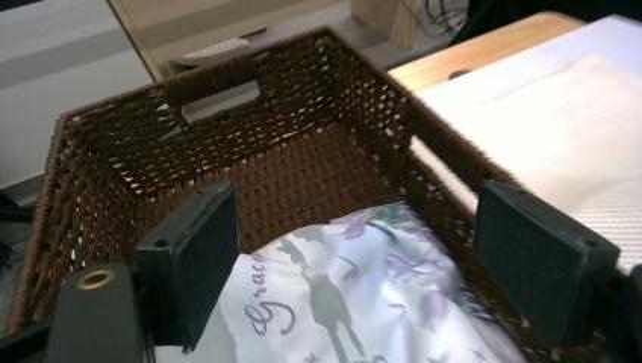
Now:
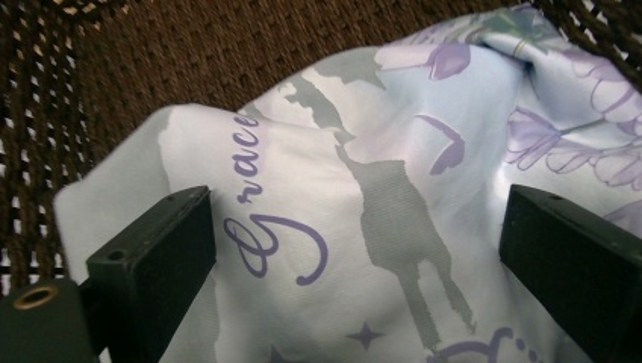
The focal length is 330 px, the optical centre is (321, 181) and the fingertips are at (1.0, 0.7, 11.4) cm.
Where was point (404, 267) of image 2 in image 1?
[330, 324]
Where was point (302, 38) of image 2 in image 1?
[285, 212]
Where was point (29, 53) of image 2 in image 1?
[110, 212]
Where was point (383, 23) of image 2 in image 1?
[333, 205]
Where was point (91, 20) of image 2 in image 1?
[150, 196]
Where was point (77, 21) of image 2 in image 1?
[141, 197]
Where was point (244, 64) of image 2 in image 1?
[249, 227]
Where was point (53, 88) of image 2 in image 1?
[119, 233]
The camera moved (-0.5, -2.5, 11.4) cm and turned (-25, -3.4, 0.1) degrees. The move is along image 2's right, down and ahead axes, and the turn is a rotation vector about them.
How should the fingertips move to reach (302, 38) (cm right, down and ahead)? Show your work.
Same point in image 1: (285, 212)
Lens distortion: small, but there's too little parallax to triangulate reliably
Estimated depth ≈ 19.2 cm
Right of the camera = (x - centre x) · depth / focal length = (302 - 321) · 19.2 / 330 = -1.1 cm
Down from the camera = (y - centre y) · depth / focal length = (38 - 181) · 19.2 / 330 = -8.3 cm
Offset = (right, down, depth) - fingertips = (-1.1, -8.3, 19.2) - (1.0, 0.7, 11.4) = (-2.1, -9.0, 7.8) cm
Between the fingers? no
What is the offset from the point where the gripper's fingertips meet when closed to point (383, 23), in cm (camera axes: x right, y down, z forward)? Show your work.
Same point in image 1: (333, 205)
Lens distortion: small
Corrected for the turn = (333, 205) rotated by (25, 3.4, -0.1) degrees = (354, 55)
Disparity in y = 55 - 23 = 32 px
Pixels from centre = 55 - 181 = -126 px
Depth = (focal length · move down - pixels from centre · move ahead) / disparity = (330 · (-2.5) - (-126) · 11.4) / 32 = (-825 - (-1436.4)) / 32 = 611.4 / 32 = 19.1 cm
Right of the camera = (x - centre x) · depth / focal length = (383 - 321) · 19.1 / 330 = 3.6 cm
Down from the camera = (y - centre y) · depth / focal length = (23 - 181) · 19.1 / 330 = -9.1 cm
Offset = (right, down, depth) - fingertips = (3.6, -9.1, 19.1) - (1.0, 0.7, 11.4) = (2.6, -9.8, 7.7) cm
Between the fingers? no
